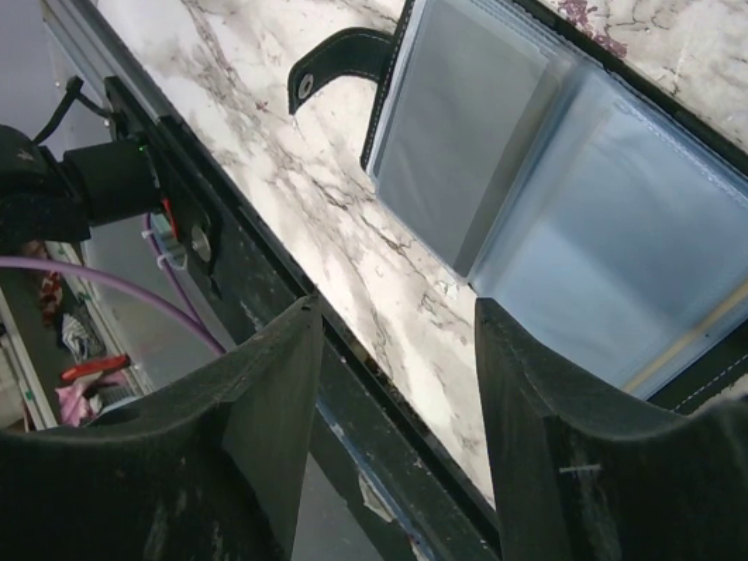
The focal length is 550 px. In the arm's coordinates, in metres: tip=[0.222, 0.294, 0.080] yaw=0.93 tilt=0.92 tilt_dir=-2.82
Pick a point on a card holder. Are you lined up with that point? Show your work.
Card holder: pixel (644, 247)
Going straight down, the gripper lands at: (523, 248)
Offset right in the image ≈ 0.040 m
Offset up in the image ≈ 0.013 m
Image right, in the arm's axes = (cos(yaw), sin(yaw)) = (cos(0.93), sin(0.93)) = (0.598, 0.802)
Image up, in the arm's axes = (-sin(yaw), cos(yaw)) = (-0.802, 0.598)
Move = offset right · image right + offset up · image up = 0.040 · (0.598, 0.802) + 0.013 · (-0.802, 0.598) = (0.013, 0.040) m
New position = tip + move = (0.222, 0.294) + (0.013, 0.040) = (0.235, 0.334) m
Length of the move = √(0.013² + 0.040²) = 0.042 m
Lined up (within 0.02 m)? 0.042 ≥ 0.02, so no
